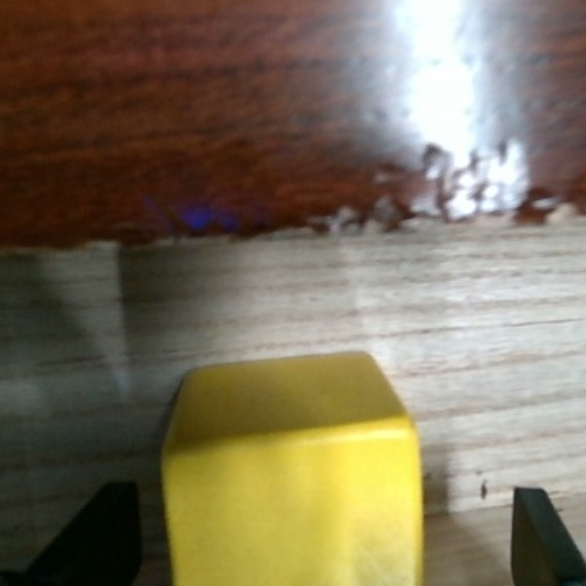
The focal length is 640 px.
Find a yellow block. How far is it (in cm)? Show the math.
Location: (291, 458)
Edge pixels: (166, 520), (421, 497)
Span in the image = √((421 - 166)² + (520 - 497)²) = 256 px
Real span ≈ 5.0 cm
Depth = focal length × real span / span in the image = 640 × 5.0 / 256 = 12.5 cm
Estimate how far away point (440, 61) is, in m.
0.07
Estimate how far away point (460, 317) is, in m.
0.18
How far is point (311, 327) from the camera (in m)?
0.17
